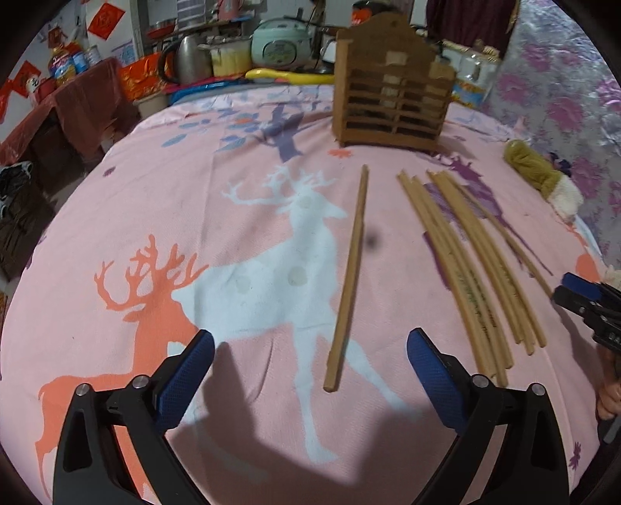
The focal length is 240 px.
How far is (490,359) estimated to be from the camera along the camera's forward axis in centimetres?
11.4

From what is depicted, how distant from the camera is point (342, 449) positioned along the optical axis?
0.09 m

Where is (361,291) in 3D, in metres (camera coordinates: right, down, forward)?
(0.031, 0.017, 0.146)

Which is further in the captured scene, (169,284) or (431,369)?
(169,284)

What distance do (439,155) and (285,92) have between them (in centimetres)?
33.5

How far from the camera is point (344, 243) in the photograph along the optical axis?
6.65 inches

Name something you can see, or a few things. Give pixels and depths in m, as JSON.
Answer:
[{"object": "pink deer-print cloth", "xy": [233, 202], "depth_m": 0.189}, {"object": "slatted wooden utensil holder", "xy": [392, 93], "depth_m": 0.217}]

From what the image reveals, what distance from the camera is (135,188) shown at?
0.21 m

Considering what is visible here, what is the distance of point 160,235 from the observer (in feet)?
0.54

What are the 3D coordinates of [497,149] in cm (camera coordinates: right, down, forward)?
(40.4, -25.0, 35.6)

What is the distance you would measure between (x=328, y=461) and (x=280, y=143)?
0.979ft

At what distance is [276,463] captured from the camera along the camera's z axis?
0.08m

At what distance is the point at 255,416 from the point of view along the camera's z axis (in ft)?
0.32

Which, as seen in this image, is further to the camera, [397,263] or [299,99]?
[299,99]

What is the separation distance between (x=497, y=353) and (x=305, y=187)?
204 millimetres

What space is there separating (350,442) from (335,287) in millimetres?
91

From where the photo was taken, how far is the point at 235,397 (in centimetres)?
10.3

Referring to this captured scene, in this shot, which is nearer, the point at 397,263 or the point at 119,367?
the point at 119,367
